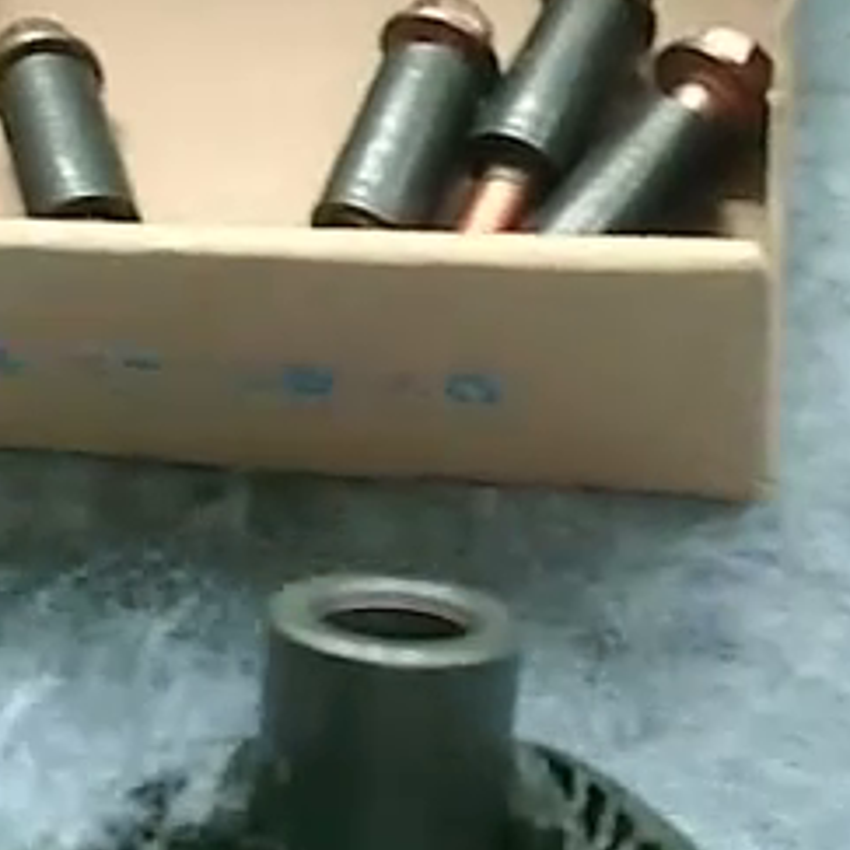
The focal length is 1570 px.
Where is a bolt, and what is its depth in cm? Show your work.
Pixel: (40, 75)
Opposite edges: (9, 137), (108, 112)
Apparent size = sqrt((108 - 9)^2 + (137 - 112)^2) = 102 px
Real size: about 1.6 cm
Depth = focal length * real size / apparent size = 1570 * 1.6 / 102 = 24.6 cm
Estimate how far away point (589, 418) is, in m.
0.210
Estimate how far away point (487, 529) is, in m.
0.226
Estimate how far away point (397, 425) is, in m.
0.219
